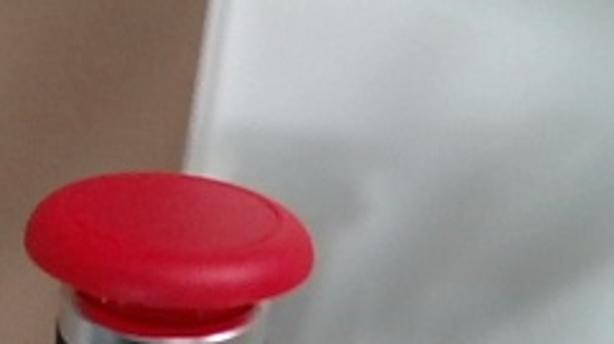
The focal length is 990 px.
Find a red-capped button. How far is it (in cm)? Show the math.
Location: (166, 253)
Edge pixels: (29, 254), (312, 254)
Span in pixels = 312 - 29 = 283 px
Physical span ≈ 3.9 cm
Depth = focal length × physical span / span in pixels = 990 × 3.9 / 283 = 13.6 cm
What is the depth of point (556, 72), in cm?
19.8
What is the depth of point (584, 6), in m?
0.192
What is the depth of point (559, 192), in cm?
21.2
